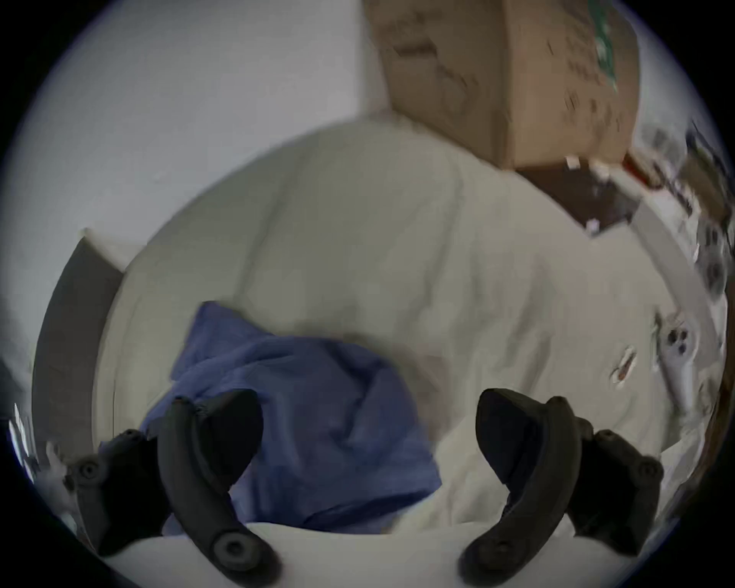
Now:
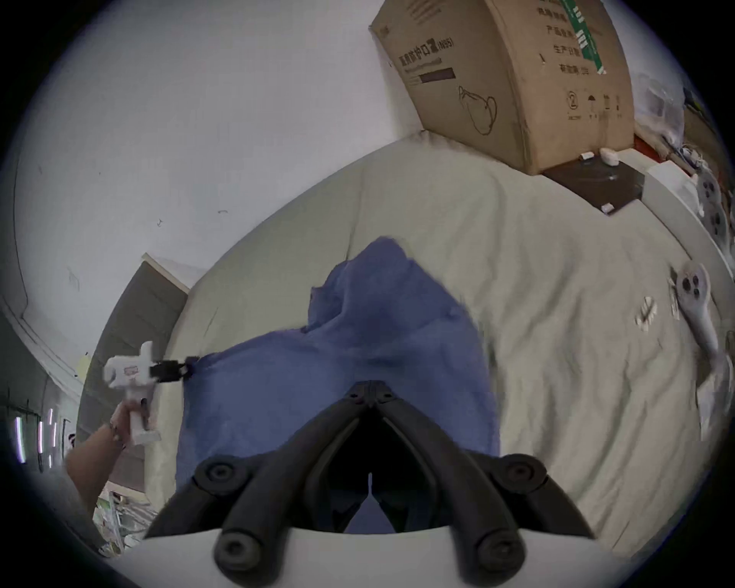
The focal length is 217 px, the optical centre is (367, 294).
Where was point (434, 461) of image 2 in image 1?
on the gripper
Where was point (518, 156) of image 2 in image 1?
[490, 148]
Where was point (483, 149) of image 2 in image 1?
[450, 136]
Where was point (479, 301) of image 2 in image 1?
[409, 339]
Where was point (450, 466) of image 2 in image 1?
on the gripper
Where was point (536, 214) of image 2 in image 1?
[503, 224]
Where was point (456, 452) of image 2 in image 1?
on the gripper
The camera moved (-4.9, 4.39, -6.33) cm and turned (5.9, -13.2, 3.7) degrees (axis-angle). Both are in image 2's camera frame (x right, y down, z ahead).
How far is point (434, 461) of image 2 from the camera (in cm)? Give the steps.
Match in image 1: it moves with the camera, so can't triangulate
Depth ≈ 4.9 cm
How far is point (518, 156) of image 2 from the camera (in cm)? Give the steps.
Match in image 1: (490, 148)
Lens distortion: too large to triangulate
Depth ≈ 30.4 cm
